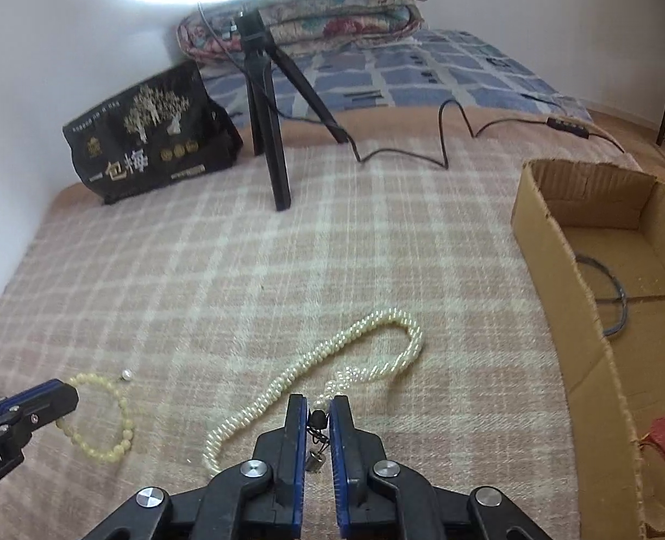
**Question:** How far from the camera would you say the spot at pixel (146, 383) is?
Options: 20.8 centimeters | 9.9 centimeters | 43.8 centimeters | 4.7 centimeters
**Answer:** 20.8 centimeters

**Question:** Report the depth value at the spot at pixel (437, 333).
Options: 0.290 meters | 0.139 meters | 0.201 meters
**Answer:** 0.201 meters

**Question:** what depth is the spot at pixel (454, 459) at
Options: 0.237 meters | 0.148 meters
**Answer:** 0.148 meters

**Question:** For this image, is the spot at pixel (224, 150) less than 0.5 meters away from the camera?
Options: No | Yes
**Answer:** Yes

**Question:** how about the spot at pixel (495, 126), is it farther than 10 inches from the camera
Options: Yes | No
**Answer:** Yes

